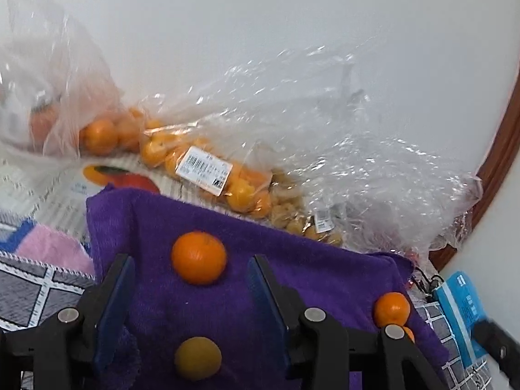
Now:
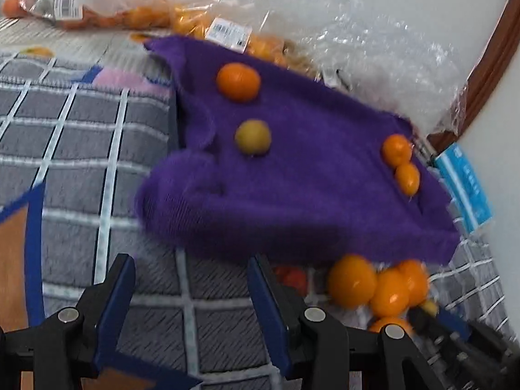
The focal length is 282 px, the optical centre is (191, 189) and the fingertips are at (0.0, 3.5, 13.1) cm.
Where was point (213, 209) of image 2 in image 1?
out of view
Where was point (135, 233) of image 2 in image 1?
out of view
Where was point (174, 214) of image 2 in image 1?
out of view
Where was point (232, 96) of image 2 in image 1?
[189, 277]
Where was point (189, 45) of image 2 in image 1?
[142, 204]
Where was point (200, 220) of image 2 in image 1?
out of view
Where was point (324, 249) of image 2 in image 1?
out of view
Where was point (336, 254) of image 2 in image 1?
out of view
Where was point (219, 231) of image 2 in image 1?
out of view
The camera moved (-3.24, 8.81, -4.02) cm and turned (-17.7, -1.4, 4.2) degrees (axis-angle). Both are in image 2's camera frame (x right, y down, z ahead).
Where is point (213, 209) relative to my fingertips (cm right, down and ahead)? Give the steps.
Same point in image 1: out of view, so can't triangulate
Depth by eye ≈ 12.5 cm
Right of the camera = (x - centre x) × depth / focal length = (213 - 191) × 12.5 / 282 = 1.0 cm
Down from the camera = (y - centre y) × depth / focal length = (209 - 189) × 12.5 / 282 = 0.9 cm
Offset = (right, down, depth) - fingertips = (1.0, 0.9, 12.5) - (0.0, 3.5, 13.1) = (1.0, -2.6, -0.6) cm
If I closed now, would that point be between the fingertips? no
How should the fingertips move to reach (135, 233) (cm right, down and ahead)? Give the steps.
Same point in image 1: out of view, so can't triangulate
Depth by eye ≈ 14.1 cm
Right of the camera = (x - centre x) × depth / focal length = (135 - 191) × 14.1 / 282 = -2.8 cm
Down from the camera = (y - centre y) × depth / focal length = (233 - 189) × 14.1 / 282 = 2.2 cm
Offset = (right, down, depth) - fingertips = (-2.8, 2.2, 14.1) - (0.0, 3.5, 13.1) = (-2.8, -1.3, 1.0) cm
If I closed now, would that point be between the fingertips? maybe
